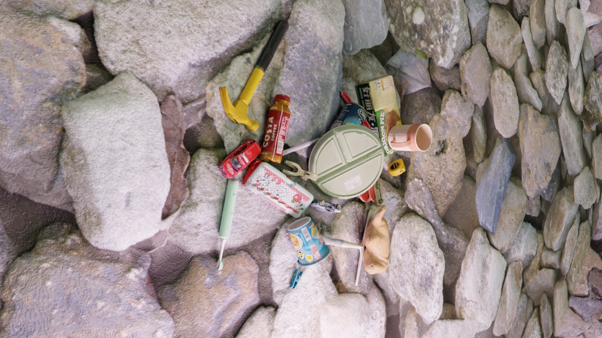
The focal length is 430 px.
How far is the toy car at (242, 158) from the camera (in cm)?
105.7
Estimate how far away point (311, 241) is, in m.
1.123
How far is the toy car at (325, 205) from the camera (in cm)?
123.4
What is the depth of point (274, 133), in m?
1.083
